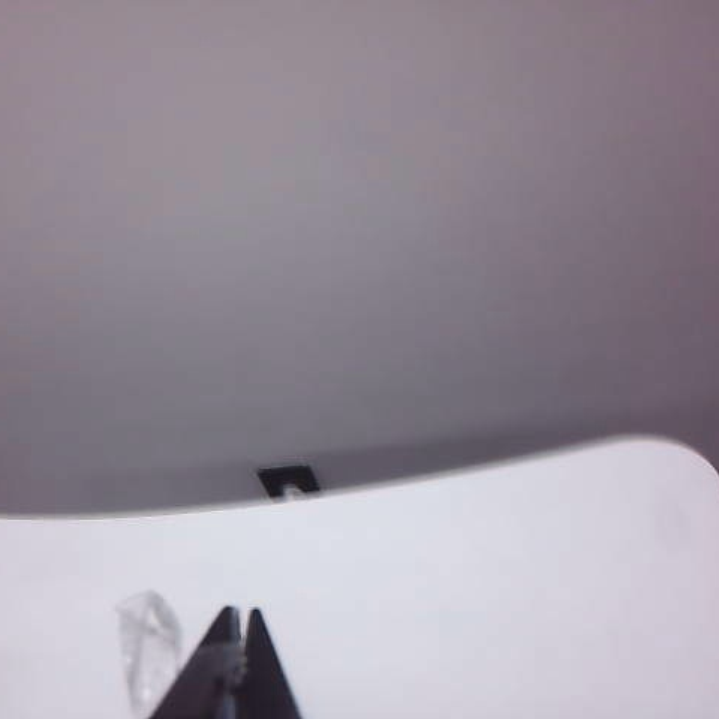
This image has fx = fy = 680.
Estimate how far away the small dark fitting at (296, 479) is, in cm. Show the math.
True size: about 8.6 cm
Edges: (262, 485), (316, 477)
Size in the image = sqrt((316 - 262)^2 + (485 - 477)^2) = 55 px
Depth = focal length * true size / size in the image = 680 * 8.6 / 55 = 106.3 cm
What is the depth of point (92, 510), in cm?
116.7
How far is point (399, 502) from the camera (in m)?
0.528
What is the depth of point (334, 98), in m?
0.664
